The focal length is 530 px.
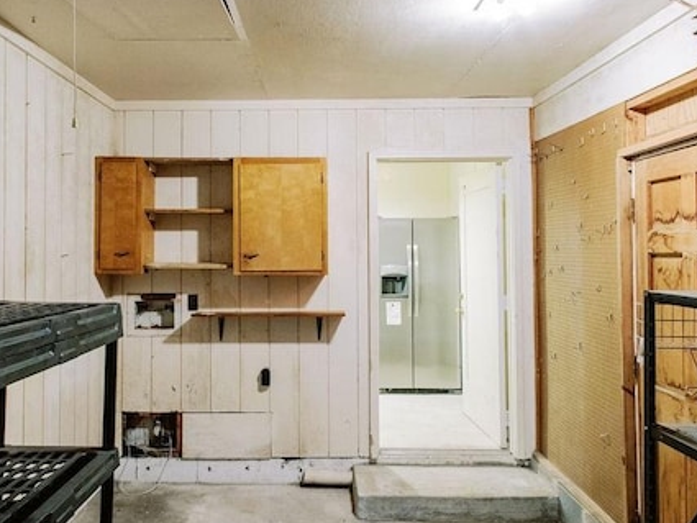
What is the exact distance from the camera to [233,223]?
11.3 feet

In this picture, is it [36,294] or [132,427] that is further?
[132,427]

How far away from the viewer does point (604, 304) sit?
286 centimetres

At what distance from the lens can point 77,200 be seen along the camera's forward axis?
3.11 m

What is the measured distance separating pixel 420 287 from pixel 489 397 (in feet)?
6.30

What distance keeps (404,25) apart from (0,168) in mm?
1977

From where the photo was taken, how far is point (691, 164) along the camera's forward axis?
227 centimetres

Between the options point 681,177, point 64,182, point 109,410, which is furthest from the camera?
point 64,182

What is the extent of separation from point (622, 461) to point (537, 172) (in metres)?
1.88

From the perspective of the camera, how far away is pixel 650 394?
154 centimetres

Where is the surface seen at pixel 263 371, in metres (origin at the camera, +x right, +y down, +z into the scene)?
(-0.60, 0.76, 3.62)

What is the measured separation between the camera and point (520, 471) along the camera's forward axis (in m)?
3.54

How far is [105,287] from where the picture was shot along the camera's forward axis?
3468mm

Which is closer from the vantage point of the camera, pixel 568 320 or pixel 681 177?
pixel 681 177

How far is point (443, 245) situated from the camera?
5.89m

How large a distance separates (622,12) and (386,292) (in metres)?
3.75

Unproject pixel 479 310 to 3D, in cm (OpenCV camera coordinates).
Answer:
(106, 41, 442)

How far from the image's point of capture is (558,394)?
3405 mm

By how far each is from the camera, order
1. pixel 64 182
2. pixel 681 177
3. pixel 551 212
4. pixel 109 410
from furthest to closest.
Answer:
pixel 551 212, pixel 64 182, pixel 681 177, pixel 109 410

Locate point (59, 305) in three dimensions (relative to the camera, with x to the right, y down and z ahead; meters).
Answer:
(-0.78, 0.12, 1.38)

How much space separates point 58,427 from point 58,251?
963mm

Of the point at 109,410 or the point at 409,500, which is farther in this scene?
the point at 409,500

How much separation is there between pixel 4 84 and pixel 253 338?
207 centimetres
